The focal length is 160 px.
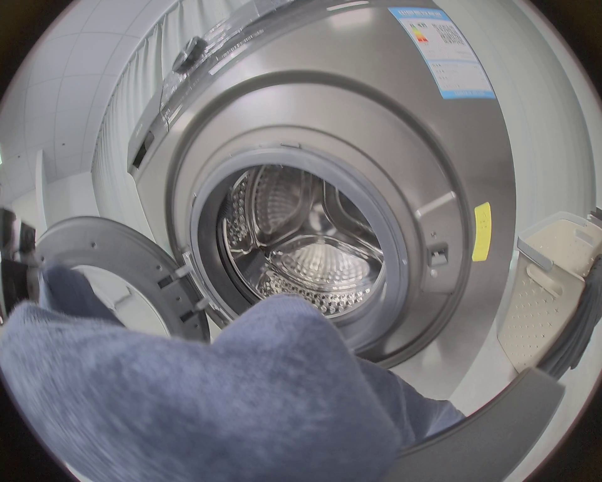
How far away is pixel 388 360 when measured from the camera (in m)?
0.199

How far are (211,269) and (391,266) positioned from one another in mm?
288

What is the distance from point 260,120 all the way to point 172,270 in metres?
0.286

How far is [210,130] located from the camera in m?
0.163

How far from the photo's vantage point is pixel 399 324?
0.173m

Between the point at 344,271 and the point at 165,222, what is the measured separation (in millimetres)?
479

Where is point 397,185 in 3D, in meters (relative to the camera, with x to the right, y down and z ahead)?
(0.085, -0.049, 0.127)

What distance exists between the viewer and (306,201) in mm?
451

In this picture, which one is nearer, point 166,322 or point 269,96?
point 269,96

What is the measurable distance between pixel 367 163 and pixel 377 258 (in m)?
0.388

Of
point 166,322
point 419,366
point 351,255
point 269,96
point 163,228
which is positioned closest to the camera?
point 269,96

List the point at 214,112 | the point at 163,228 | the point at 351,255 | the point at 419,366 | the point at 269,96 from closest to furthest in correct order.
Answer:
the point at 269,96
the point at 214,112
the point at 419,366
the point at 163,228
the point at 351,255

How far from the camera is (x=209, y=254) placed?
0.275 metres

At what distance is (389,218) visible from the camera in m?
0.136

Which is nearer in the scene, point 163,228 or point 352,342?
point 352,342

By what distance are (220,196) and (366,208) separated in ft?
0.676

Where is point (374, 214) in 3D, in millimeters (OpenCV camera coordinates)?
(66, -23, 138)

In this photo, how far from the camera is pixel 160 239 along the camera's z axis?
0.285 meters

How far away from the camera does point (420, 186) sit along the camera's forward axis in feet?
0.387

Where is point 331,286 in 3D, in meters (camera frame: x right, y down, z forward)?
(0.098, 0.147, 0.512)

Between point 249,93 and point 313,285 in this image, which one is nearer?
point 249,93

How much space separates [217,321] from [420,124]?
0.458 metres

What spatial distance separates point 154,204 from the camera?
25.0cm
